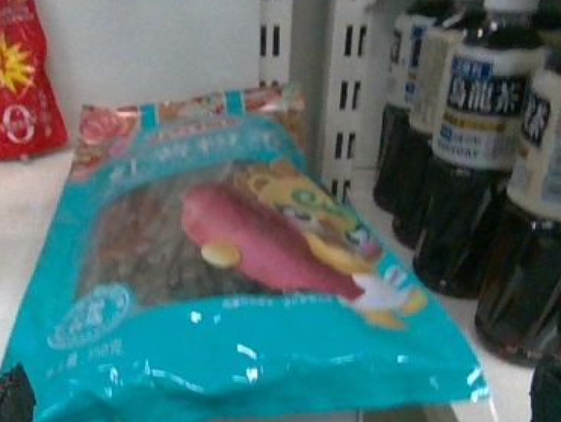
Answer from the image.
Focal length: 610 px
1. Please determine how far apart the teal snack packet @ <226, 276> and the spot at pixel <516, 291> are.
18.2 cm
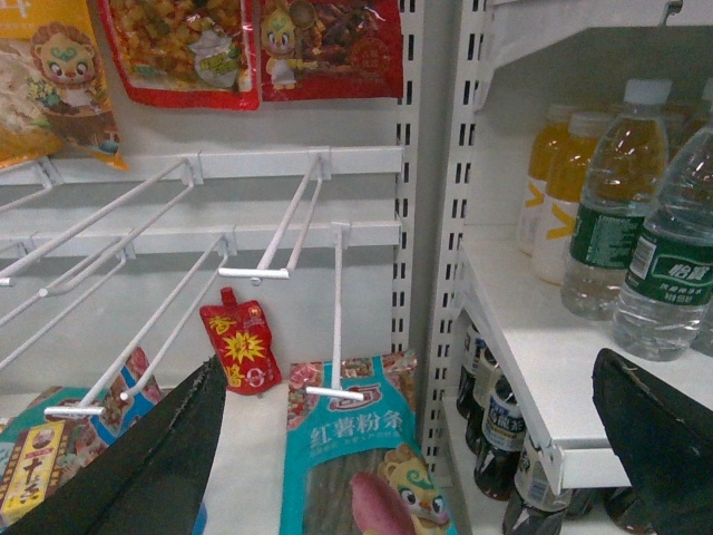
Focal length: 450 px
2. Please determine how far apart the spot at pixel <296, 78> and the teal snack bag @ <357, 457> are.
43.9 cm
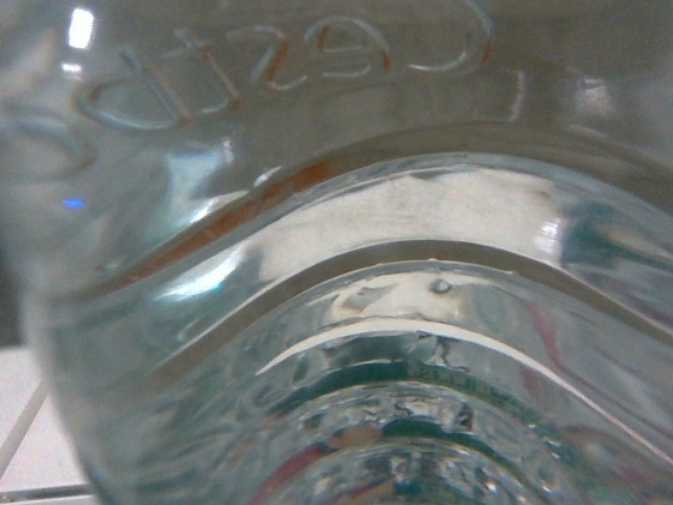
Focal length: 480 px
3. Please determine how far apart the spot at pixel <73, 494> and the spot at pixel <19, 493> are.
3.8 cm
